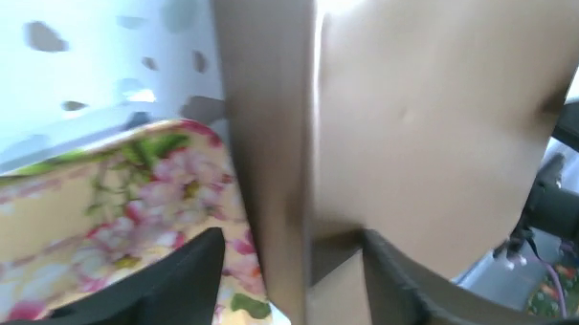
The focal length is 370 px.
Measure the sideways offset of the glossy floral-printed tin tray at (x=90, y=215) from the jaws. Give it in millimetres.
Left 73 millimetres
